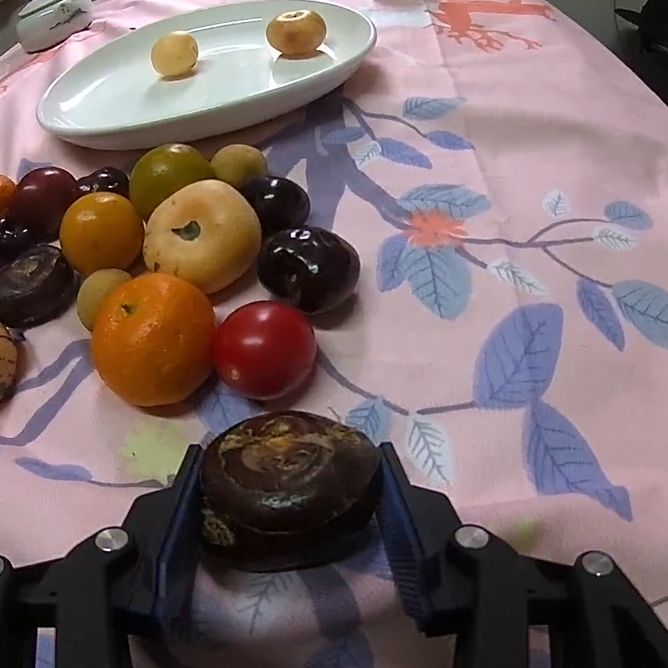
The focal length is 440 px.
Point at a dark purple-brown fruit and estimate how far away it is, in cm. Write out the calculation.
Location: (289, 485)
Endpoints: (202, 493), (380, 489)
Apparent span = √((380 - 202)² + (493 - 489)²) = 178 px
True span ≈ 4.1 cm
Depth = focal length · true span / apparent span = 440 · 4.1 / 178 = 10.1 cm
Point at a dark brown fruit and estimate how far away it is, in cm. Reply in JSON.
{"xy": [36, 289], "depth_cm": 16.3}
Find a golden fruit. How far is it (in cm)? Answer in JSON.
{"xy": [202, 237], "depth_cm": 15.5}
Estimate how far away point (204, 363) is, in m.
0.137
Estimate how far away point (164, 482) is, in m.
0.129
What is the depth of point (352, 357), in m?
0.150
